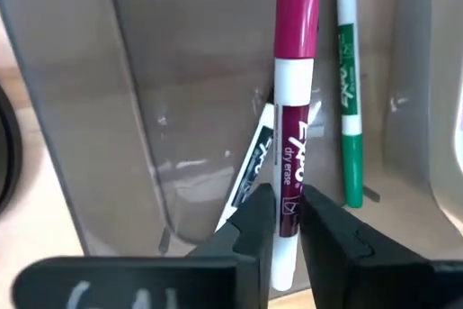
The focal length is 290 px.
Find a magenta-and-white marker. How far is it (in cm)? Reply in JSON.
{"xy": [294, 101], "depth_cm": 8.1}
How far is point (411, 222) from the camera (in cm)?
21.1
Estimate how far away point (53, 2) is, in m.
0.129
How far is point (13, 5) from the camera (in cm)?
12.6
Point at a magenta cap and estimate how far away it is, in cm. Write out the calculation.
Location: (298, 20)
Opposite edges: (276, 20), (317, 22)
Size in the image = √((317 − 276)² + (22 − 20)²) = 41 px
Physical size ≈ 1.1 cm
Distance from the camera = focal length × physical size / size in the image = 290 × 1.1 / 41 = 7.8 cm
